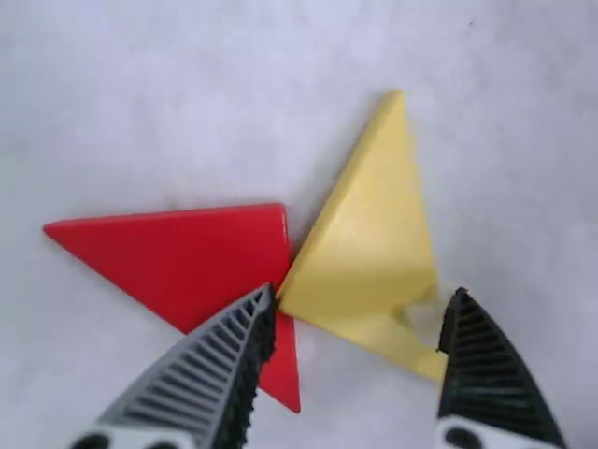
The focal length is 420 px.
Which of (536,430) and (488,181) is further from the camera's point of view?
(488,181)

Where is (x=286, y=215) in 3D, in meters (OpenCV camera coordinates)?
(-0.004, -0.003, 0.121)

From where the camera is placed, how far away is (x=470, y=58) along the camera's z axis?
0.118 metres

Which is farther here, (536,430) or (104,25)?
(104,25)

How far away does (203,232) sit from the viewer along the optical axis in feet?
0.393

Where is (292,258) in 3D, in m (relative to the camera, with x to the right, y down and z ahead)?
(-0.002, 0.010, 0.129)

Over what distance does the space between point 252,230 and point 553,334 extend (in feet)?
0.338

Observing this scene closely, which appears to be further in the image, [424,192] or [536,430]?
[424,192]

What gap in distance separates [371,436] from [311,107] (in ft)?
0.363

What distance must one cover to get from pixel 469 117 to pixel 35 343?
0.150 m

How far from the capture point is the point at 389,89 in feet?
0.393

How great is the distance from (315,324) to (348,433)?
0.164ft

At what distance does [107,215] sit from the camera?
126mm

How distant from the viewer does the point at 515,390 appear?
0.085m

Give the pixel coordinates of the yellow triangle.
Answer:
[369,234]

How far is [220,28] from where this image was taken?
0.116m

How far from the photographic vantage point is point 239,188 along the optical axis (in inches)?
4.92

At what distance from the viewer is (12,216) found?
0.126m

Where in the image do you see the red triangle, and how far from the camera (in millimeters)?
(186, 262), 122 millimeters
